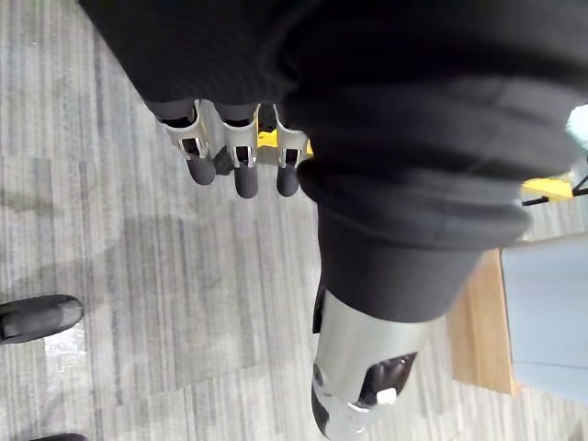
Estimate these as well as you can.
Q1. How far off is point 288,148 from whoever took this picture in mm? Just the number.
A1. 139

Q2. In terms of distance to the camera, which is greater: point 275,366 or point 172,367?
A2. point 275,366

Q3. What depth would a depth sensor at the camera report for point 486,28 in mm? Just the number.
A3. 36

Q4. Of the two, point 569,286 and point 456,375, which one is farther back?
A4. point 456,375

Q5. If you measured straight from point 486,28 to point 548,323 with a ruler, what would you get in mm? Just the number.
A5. 1226

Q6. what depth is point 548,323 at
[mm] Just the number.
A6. 910

